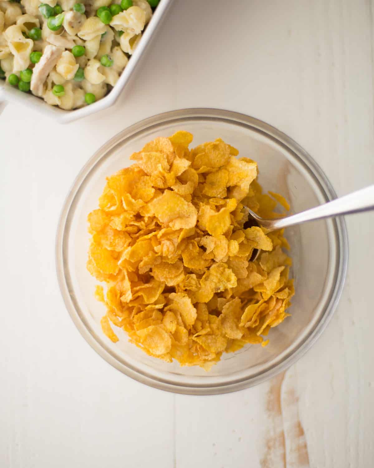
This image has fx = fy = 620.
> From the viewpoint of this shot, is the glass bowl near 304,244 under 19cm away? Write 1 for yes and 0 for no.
0
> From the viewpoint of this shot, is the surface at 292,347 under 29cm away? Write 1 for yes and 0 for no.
0
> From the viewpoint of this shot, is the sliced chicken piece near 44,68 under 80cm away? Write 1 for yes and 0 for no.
1
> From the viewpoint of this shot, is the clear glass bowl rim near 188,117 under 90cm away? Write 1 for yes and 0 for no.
1
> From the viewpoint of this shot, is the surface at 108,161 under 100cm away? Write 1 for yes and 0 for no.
1
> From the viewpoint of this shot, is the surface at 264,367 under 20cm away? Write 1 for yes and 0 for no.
0
